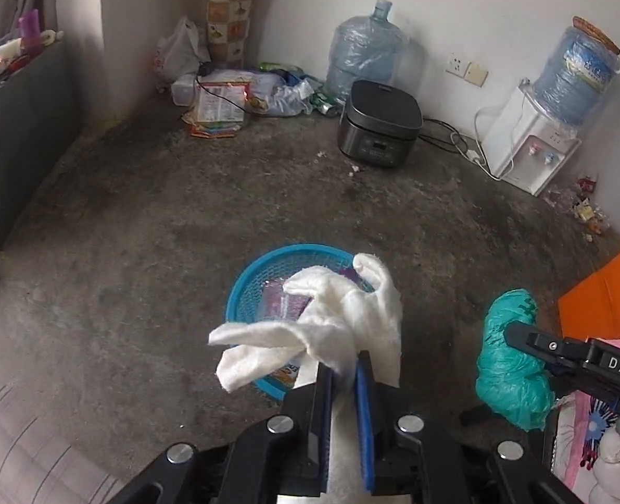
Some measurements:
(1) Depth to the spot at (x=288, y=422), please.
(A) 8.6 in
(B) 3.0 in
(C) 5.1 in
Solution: B
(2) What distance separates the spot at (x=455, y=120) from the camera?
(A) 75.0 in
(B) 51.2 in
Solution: B
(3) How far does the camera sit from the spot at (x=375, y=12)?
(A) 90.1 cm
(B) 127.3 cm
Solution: A
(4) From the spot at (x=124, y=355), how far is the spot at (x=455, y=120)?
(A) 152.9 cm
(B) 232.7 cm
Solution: A
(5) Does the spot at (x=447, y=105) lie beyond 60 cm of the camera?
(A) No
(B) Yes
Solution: B
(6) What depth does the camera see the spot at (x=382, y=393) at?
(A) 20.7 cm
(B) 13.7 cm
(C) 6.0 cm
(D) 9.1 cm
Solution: D
